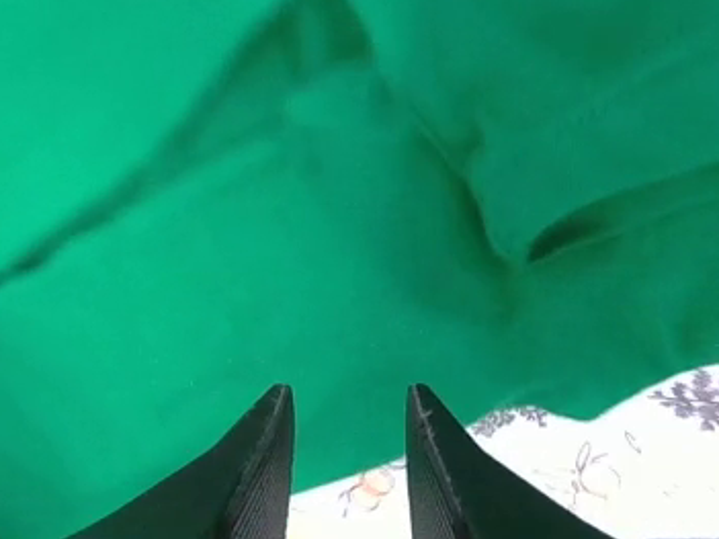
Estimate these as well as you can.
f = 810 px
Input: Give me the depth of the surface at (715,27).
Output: The surface at (715,27) has a depth from the camera of 152 millimetres.
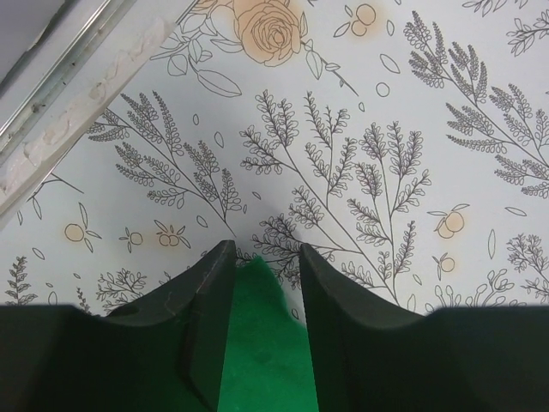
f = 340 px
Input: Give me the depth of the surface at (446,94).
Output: The surface at (446,94) has a depth from the camera of 147 millimetres.
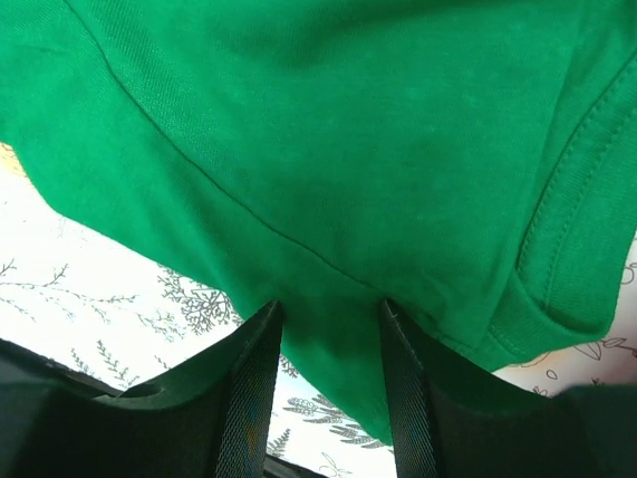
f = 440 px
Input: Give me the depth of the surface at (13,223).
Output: The surface at (13,223) has a depth from the camera of 180 millimetres.
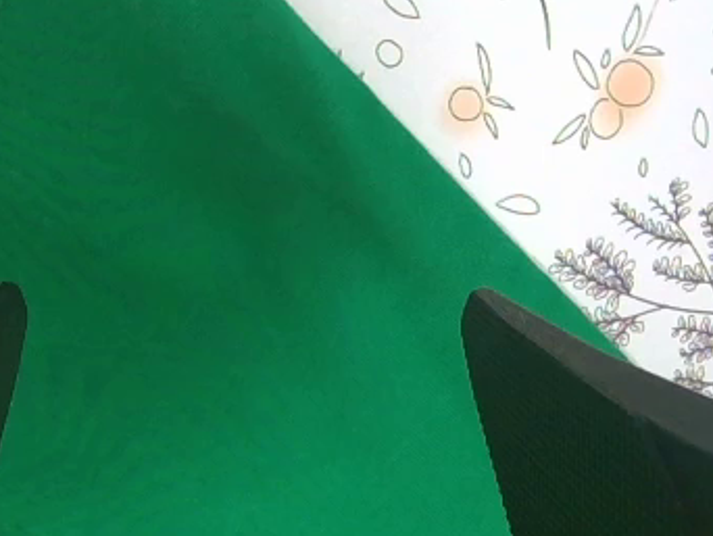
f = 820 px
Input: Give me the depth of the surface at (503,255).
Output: The surface at (503,255) has a depth from the camera of 204 millimetres.
